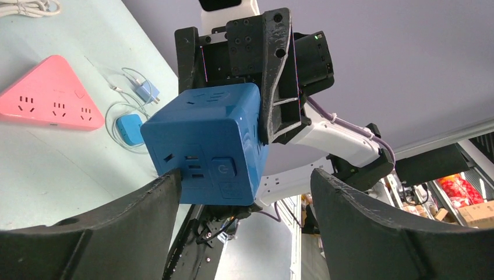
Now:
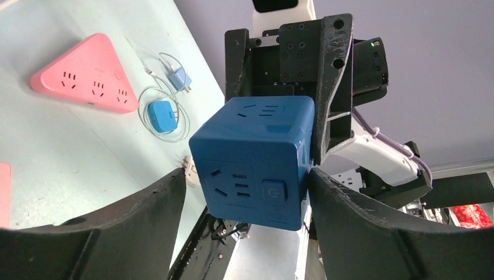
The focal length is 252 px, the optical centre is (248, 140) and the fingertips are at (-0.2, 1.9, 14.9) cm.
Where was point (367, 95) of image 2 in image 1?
[318, 85]
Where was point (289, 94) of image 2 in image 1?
[237, 83]
